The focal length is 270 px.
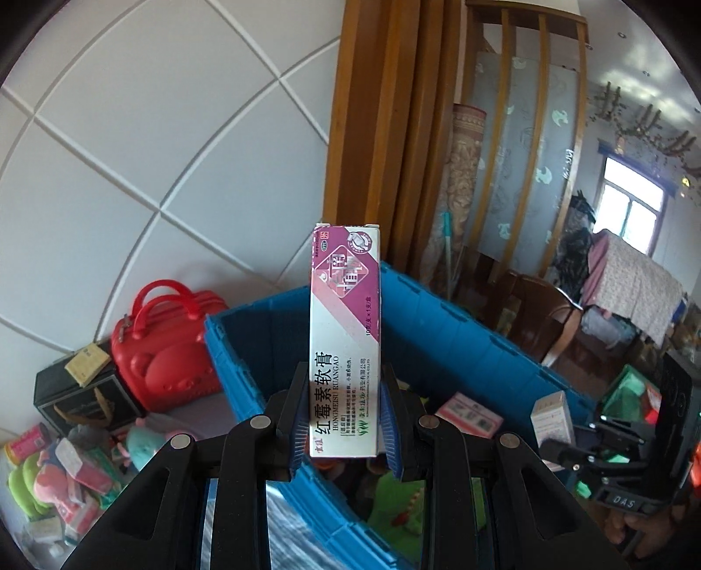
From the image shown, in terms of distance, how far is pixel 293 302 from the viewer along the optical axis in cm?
51.6

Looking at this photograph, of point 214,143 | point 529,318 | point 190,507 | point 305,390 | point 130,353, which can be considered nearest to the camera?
point 190,507

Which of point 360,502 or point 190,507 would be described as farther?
point 360,502

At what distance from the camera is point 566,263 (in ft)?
8.395

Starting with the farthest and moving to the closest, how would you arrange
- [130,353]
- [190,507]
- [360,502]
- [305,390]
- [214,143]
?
1. [214,143]
2. [130,353]
3. [360,502]
4. [305,390]
5. [190,507]

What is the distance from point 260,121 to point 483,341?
2.260 ft

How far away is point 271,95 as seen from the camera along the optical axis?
1.655ft

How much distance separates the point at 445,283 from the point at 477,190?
21.17 inches

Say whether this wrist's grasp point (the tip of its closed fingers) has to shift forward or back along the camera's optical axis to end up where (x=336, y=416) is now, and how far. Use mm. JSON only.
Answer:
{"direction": "back", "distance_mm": 26}

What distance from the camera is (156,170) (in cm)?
42.0

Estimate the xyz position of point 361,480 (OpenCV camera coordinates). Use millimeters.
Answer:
(24, 277, 350)

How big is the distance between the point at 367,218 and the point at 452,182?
55.0 cm

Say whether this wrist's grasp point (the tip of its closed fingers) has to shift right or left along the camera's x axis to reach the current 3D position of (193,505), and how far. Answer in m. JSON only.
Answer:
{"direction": "left", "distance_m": 0.041}

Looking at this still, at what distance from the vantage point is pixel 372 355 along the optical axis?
0.107 metres

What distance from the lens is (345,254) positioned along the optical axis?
0.110 meters

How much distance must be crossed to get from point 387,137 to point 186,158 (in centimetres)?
50.9

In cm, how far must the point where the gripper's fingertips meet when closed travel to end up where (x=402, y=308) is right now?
47.6

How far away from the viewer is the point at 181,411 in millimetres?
539

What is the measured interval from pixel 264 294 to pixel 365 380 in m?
0.744

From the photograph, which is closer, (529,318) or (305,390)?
(305,390)

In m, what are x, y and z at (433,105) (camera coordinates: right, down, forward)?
(0.285, -0.634, 0.683)

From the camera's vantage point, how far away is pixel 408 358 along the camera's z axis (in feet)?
1.989

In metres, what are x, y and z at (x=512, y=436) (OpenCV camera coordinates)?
(0.052, 0.042, 0.065)

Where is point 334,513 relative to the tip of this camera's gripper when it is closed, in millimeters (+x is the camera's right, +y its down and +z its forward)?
(-10, 164, 64)

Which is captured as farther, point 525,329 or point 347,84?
point 525,329

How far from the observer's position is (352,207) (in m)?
0.732

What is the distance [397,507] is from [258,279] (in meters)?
0.670
